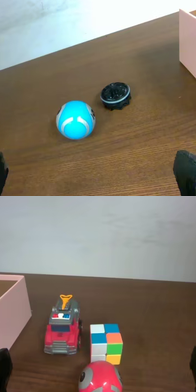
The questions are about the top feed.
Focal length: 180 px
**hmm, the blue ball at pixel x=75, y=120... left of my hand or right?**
From what I can see, left.

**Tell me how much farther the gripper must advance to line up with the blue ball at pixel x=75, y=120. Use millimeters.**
About 140 mm along the axis.

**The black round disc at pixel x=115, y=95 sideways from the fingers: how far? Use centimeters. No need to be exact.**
About 4 cm to the right, I think.

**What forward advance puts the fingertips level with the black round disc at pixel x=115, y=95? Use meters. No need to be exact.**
Close to 0.20 m.

